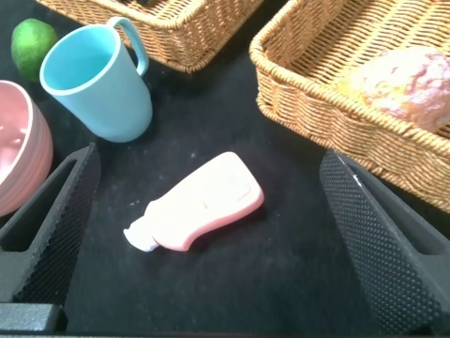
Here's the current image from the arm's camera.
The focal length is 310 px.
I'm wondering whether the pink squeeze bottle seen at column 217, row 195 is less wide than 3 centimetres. Nope.
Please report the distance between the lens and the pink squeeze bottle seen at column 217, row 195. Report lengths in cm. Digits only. 24.1
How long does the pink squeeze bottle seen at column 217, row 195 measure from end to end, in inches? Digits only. 4.4
